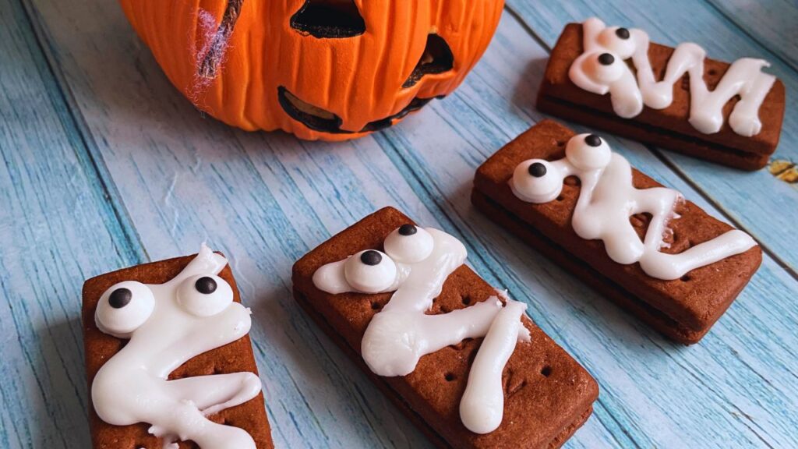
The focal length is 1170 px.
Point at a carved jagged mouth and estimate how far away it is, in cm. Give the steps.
Position in the image: (333, 119)
Opposite edges: (284, 109), (441, 97)
Size in the image = √((441 − 284)² + (109 − 97)²) = 157 px
Real size ≈ 3.5 cm
Depth = focal length × real size / size in the image = 1170 × 3.5 / 157 = 26.1 cm
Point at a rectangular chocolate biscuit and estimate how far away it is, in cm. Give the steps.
Position in the image: (591, 256)
Opposite edges: (481, 165), (728, 307)
Size in the image = √((728 − 481)² + (307 − 165)²) = 285 px
Real size ≈ 6.2 cm
Depth = focal length × real size / size in the image = 1170 × 6.2 / 285 = 25.5 cm
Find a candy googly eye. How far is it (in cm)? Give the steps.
Position in the image: (124, 309)
Opposite edges: (99, 327), (150, 289)
Size in the image = √((150 − 99)² + (327 − 289)²) = 64 px
Real size ≈ 1.2 cm
Depth = focal length × real size / size in the image = 1170 × 1.2 / 64 = 21.9 cm
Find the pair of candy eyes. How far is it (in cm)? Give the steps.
Position in the image: (142, 302)
Opposite edges: (96, 314), (231, 290)
Size in the image = √((231 − 96)² + (314 − 290)²) = 137 px
Real size ≈ 2.7 cm
Depth = focal length × real size / size in the image = 1170 × 2.7 / 137 = 23.1 cm
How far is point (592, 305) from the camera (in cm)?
25.5
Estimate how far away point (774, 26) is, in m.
0.323
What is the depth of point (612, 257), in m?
0.249
